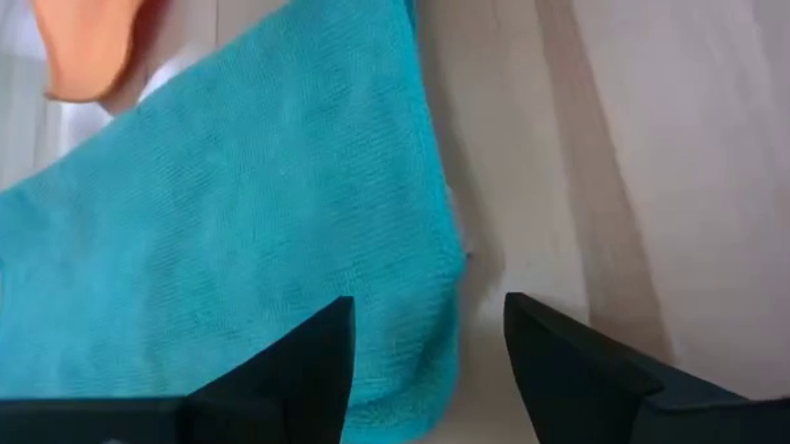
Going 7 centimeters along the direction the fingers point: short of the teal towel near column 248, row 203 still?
no

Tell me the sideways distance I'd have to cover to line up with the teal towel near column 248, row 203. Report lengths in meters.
left 0.061 meters

